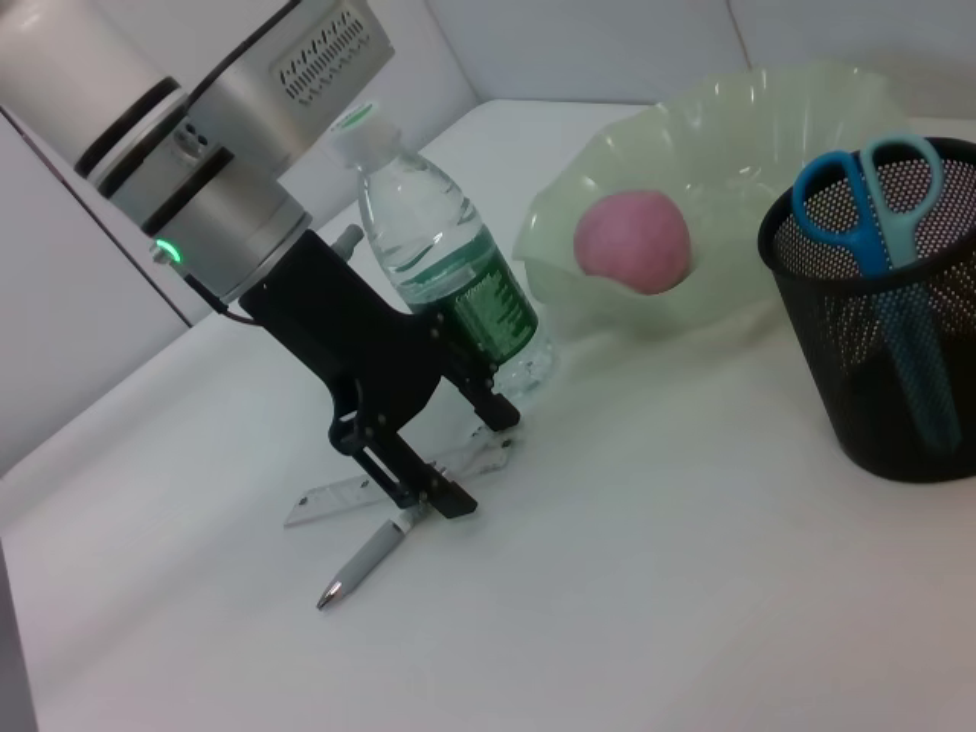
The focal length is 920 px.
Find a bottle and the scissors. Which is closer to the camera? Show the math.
Bottle: at (432, 243), depth ≈ 46.9 cm
Scissors: at (909, 331), depth ≈ 31.0 cm
Comparison: 31.0 < 46.9
Closer to the camera: scissors
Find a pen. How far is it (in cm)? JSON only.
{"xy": [382, 545], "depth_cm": 47.5}
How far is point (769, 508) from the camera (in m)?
0.382
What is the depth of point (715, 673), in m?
0.338
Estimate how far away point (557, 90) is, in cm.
83.4
